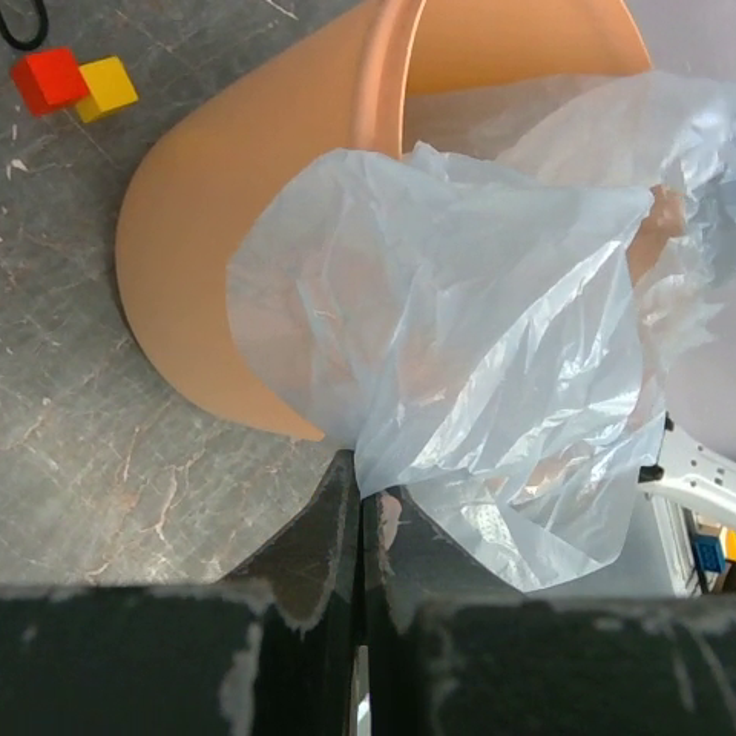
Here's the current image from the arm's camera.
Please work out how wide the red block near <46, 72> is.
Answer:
3.2 cm
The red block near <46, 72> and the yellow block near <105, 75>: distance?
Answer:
3.1 cm
